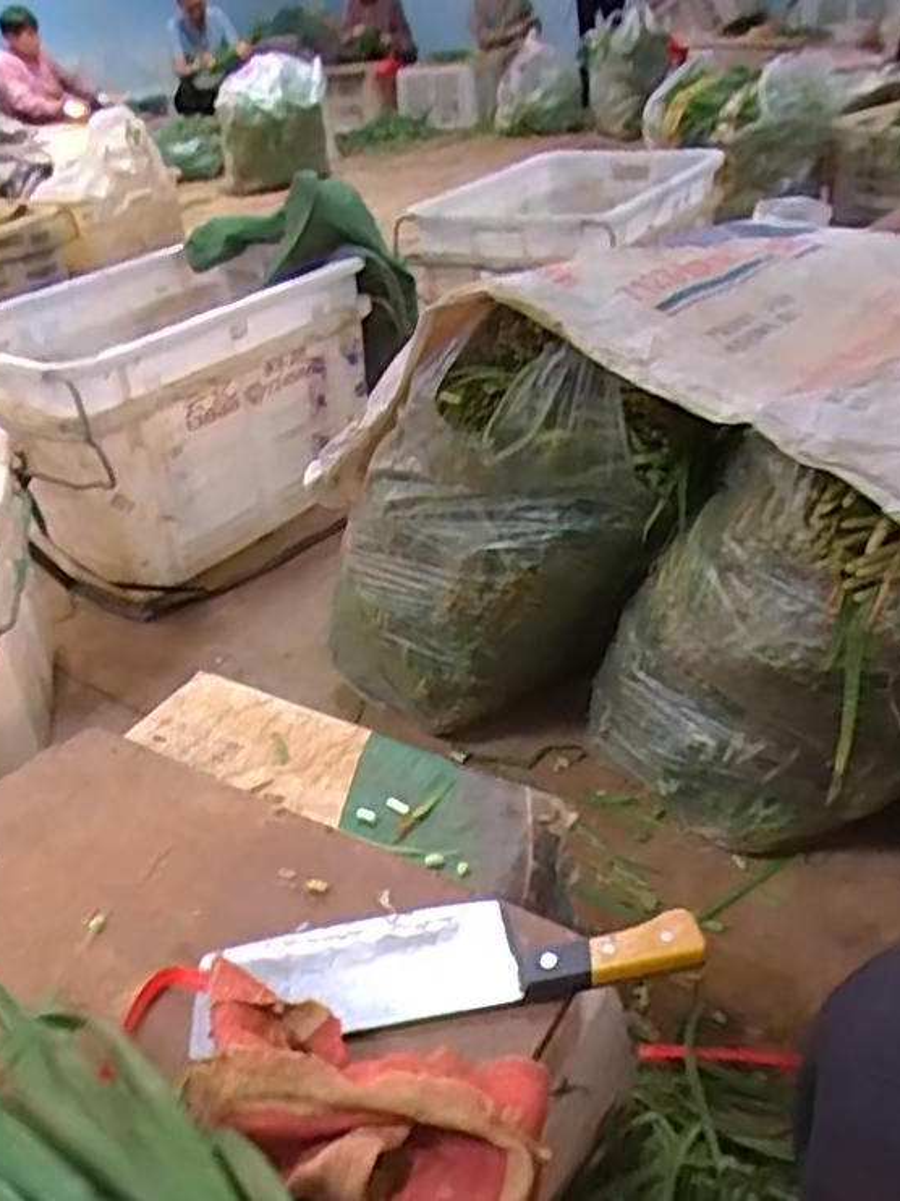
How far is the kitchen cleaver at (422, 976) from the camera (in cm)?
54.3
